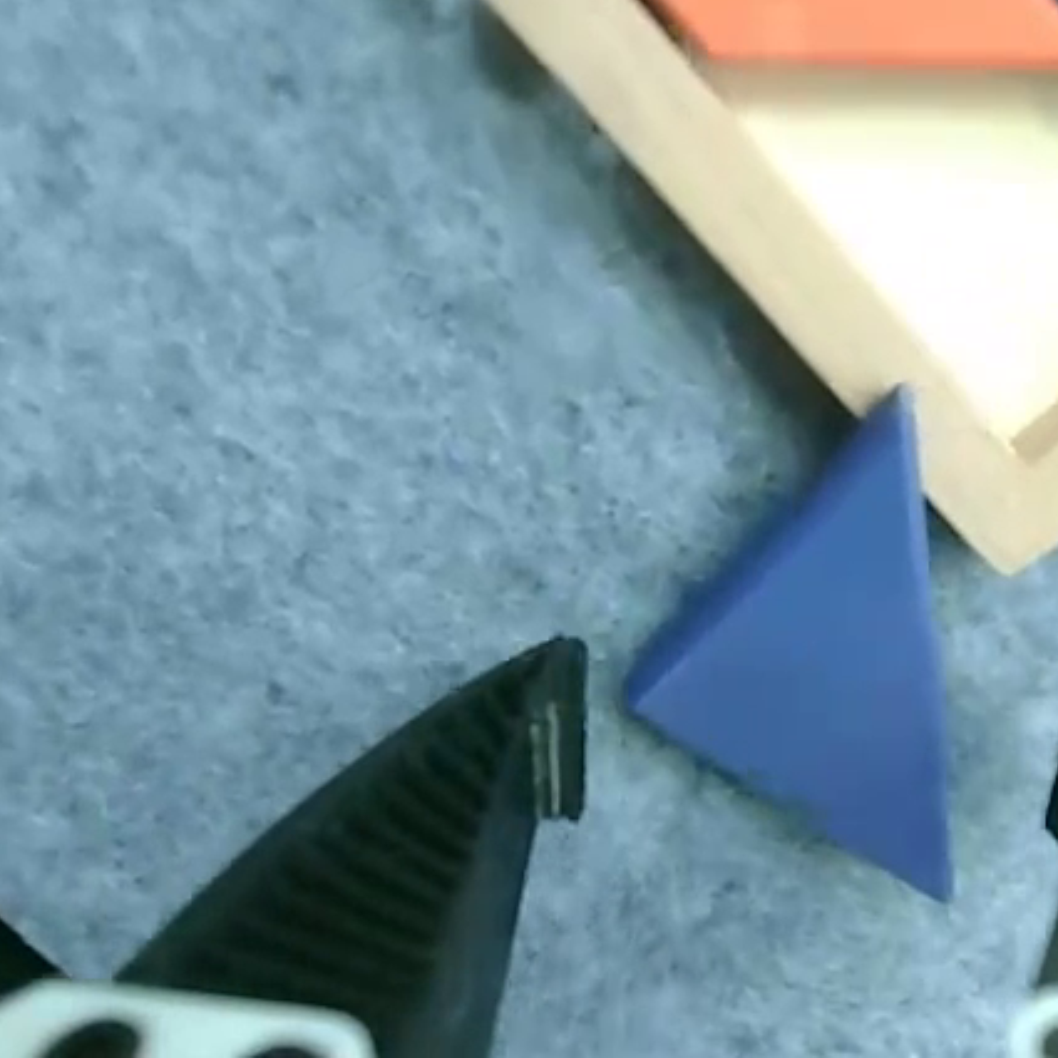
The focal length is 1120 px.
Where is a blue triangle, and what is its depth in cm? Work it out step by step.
Position in the image: (795, 674)
Edges: (634, 669), (936, 644)
Size in pixels = √((936 - 634)² + (669 - 644)²) = 303 px
True size ≈ 3.4 cm
Distance = focal length · true size / size in pixels = 1120 · 3.4 / 303 = 12.6 cm
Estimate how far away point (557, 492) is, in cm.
12.5
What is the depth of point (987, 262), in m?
0.114
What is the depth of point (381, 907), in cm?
8.6
